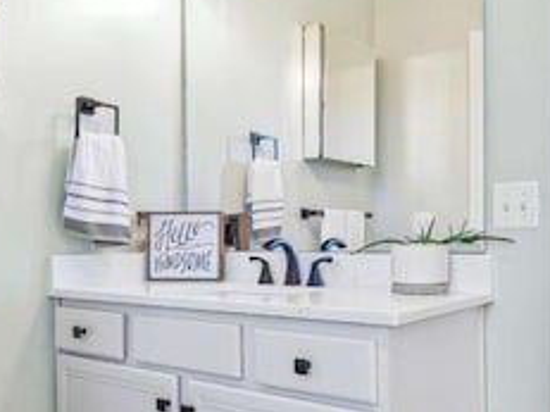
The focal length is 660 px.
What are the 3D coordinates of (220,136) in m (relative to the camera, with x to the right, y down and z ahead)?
(-0.18, -0.24, 2.32)

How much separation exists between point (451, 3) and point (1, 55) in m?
1.27

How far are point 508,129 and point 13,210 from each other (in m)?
1.39

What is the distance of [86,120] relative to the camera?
209cm

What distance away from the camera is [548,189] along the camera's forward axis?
159 centimetres

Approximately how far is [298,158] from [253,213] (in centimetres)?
24

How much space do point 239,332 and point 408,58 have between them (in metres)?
0.94

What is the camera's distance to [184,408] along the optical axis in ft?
5.31

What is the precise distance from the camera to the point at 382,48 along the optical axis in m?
1.99

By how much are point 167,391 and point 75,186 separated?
69 centimetres

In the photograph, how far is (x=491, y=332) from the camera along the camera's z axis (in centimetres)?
167

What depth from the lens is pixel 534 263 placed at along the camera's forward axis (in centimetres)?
161

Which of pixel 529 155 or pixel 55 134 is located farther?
pixel 55 134

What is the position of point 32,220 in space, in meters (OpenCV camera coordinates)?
(-0.71, 0.04, 1.98)

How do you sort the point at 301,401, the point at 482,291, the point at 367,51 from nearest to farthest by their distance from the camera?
the point at 301,401 → the point at 482,291 → the point at 367,51

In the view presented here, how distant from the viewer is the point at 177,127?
2403 millimetres

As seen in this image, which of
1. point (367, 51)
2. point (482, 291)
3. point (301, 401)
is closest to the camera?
point (301, 401)

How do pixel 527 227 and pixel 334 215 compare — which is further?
pixel 334 215

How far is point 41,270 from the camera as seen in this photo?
6.55ft

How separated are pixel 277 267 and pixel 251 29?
82 centimetres

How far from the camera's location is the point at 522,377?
1625 mm

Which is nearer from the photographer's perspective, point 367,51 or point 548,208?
point 548,208

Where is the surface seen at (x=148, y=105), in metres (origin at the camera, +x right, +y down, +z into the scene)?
(-0.43, -0.34, 2.31)
